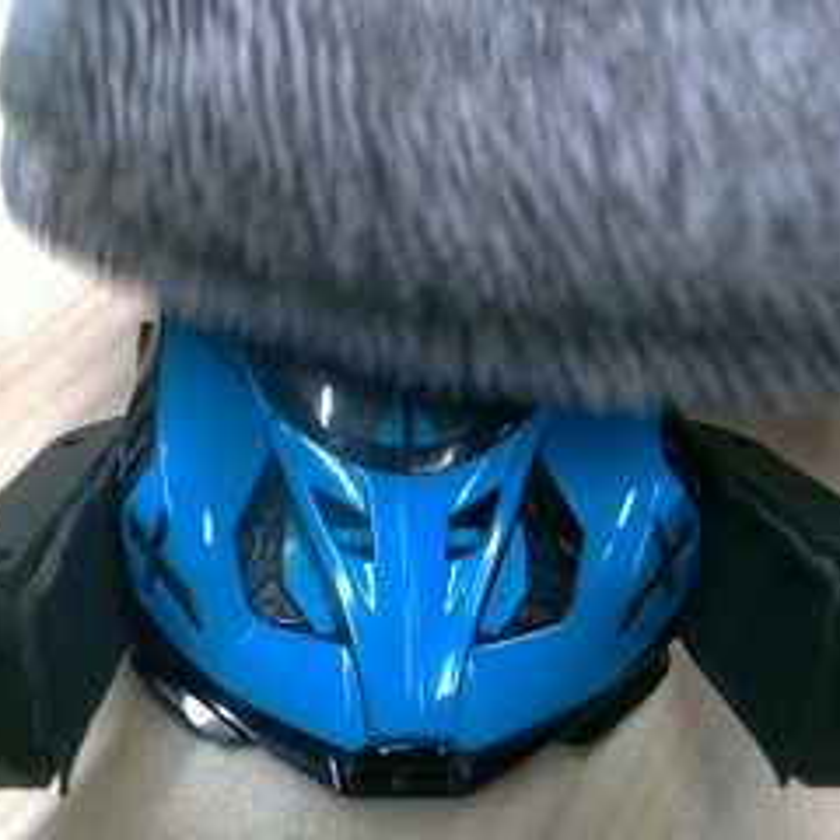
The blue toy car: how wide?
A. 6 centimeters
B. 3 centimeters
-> A
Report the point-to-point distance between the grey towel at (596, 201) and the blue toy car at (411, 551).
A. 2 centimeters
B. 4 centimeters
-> B
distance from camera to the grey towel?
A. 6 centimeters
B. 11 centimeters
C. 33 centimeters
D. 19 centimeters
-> A
